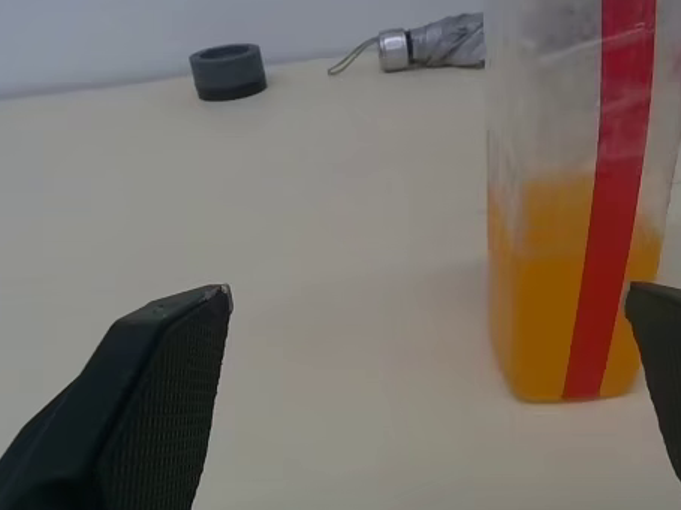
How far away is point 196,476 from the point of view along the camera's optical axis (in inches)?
3.41

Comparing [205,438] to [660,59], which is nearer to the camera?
[205,438]

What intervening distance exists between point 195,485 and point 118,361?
0.025 metres

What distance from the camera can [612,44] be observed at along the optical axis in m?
0.129

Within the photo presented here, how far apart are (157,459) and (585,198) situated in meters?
0.120

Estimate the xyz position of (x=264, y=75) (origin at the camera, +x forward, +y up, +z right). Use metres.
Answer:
(0.554, 0.167, -0.070)

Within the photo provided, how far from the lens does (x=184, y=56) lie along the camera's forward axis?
62.3 centimetres

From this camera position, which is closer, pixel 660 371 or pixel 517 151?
pixel 660 371

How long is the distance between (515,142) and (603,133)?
0.85 inches

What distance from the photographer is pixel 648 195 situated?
14.6 cm

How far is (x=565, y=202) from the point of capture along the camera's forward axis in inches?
5.90

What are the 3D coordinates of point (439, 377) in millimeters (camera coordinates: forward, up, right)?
(203, -42, 34)

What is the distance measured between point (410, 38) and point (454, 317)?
374 mm

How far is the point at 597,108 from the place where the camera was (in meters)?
0.137

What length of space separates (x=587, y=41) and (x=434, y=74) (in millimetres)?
409

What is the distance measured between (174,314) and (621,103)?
11.3 cm

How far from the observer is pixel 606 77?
133 mm

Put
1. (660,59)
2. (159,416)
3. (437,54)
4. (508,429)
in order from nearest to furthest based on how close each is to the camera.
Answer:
(159,416)
(660,59)
(508,429)
(437,54)

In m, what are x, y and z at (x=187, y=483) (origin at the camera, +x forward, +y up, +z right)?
(0.082, -0.031, -0.021)

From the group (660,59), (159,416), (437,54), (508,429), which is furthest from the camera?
(437,54)

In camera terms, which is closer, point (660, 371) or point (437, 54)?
point (660, 371)

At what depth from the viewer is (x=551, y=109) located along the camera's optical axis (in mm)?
139

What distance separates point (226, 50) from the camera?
22.18 inches
